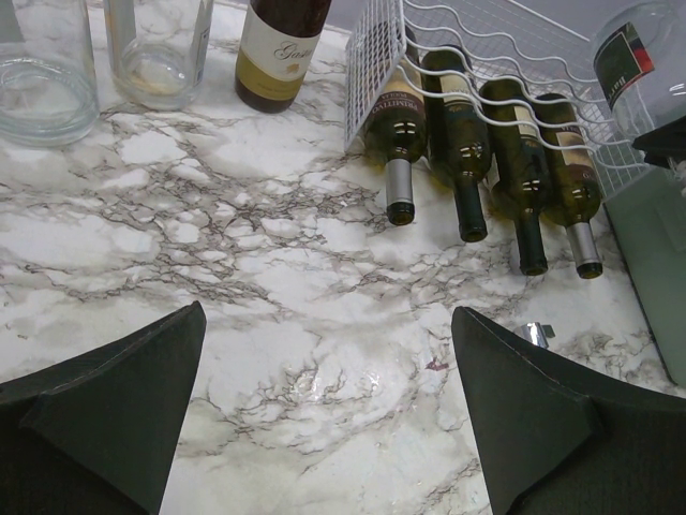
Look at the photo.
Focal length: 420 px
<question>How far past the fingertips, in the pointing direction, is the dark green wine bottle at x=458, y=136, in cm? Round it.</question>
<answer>Only counting the approach direction, the dark green wine bottle at x=458, y=136 is forward of the fingertip plane by 35 centimeters.</answer>
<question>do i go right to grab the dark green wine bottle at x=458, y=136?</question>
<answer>yep</answer>
